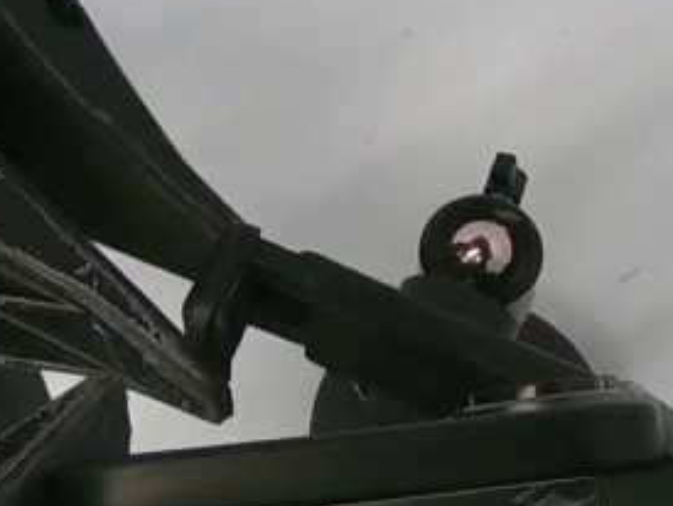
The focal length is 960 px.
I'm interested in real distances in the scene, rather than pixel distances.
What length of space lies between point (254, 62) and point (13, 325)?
0.281 m

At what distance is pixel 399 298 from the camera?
0.642ft

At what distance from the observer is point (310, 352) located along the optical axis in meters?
0.201

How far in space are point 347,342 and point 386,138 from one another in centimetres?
24.6

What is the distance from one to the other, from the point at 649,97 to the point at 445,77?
90mm

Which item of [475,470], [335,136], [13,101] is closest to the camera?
[475,470]

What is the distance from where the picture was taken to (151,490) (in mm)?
112

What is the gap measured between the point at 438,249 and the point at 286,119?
9.49 inches

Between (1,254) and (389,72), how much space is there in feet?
0.943

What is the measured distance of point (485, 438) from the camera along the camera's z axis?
0.368ft

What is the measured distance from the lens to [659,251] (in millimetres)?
385

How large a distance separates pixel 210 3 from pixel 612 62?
19.6cm

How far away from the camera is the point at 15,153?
20.2cm

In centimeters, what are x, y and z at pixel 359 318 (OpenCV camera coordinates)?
(0.5, 1.3, 19.4)

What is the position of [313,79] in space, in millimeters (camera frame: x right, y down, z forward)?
(-11, -80, 450)

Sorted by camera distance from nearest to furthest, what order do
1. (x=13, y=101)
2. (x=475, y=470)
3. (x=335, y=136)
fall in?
1. (x=475, y=470)
2. (x=13, y=101)
3. (x=335, y=136)

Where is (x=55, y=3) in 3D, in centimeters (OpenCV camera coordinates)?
(-5.5, -4.9, 19.1)

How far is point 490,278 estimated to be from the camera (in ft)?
0.697

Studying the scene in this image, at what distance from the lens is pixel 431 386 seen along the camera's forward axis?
19.0cm

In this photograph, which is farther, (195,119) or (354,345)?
(195,119)

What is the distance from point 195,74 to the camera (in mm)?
465

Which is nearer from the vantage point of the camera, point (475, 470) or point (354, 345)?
point (475, 470)
